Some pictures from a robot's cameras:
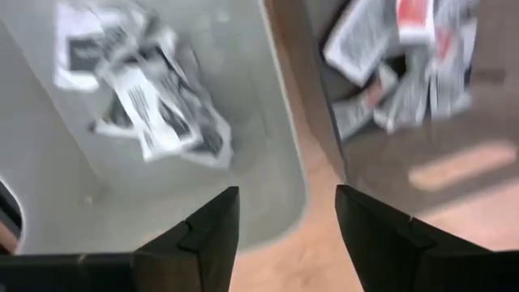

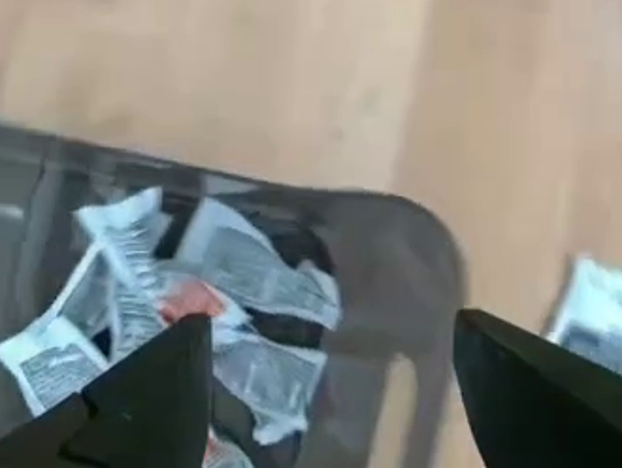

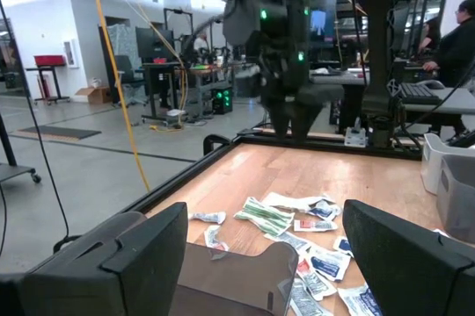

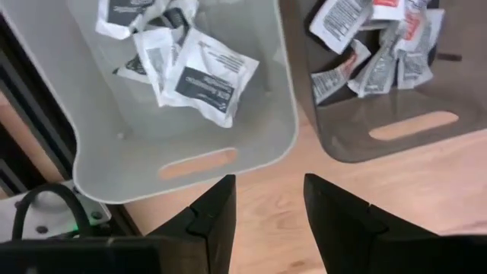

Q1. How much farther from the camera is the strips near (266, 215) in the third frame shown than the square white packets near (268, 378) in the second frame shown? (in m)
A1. 0.237

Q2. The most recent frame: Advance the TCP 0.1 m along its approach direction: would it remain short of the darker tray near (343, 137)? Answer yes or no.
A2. No

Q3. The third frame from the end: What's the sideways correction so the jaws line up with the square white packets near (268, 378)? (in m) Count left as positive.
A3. 0.012

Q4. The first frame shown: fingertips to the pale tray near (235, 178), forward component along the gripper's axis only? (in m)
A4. 0.081

